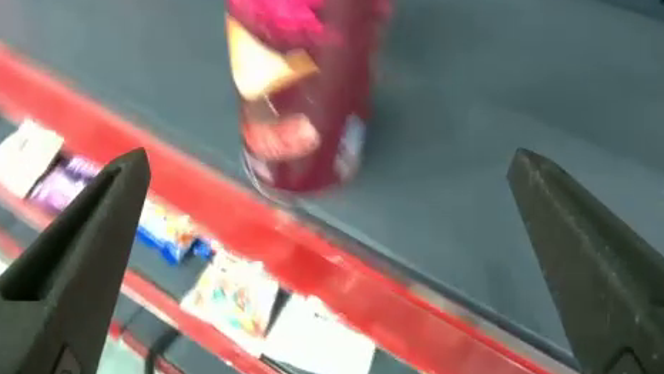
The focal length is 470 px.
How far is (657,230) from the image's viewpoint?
26.6cm

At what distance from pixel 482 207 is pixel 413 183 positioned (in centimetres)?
3.8

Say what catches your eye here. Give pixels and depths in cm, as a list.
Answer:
- maroon chip can (307,53): 15.3 cm

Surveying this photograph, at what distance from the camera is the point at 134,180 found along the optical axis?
0.359 ft

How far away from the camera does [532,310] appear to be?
0.227 m

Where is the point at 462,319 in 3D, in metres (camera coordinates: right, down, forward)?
(0.059, 0.060, 0.220)

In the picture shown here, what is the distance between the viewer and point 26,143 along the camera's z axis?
73.1cm

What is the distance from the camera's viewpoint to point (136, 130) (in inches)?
10.48

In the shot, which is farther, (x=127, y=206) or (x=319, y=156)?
(x=319, y=156)

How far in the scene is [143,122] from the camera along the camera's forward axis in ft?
0.879

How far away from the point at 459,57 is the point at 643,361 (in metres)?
0.285

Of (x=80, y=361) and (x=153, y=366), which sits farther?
(x=153, y=366)

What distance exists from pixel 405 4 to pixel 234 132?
186mm

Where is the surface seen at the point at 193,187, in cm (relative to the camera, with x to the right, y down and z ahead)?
(-7.8, 0.1, 25.7)

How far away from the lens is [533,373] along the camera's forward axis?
211mm

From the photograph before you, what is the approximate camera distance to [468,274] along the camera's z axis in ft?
0.768

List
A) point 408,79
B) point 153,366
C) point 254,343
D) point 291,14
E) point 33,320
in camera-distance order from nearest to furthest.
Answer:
1. point 33,320
2. point 291,14
3. point 408,79
4. point 254,343
5. point 153,366

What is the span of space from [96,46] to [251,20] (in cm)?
21.0
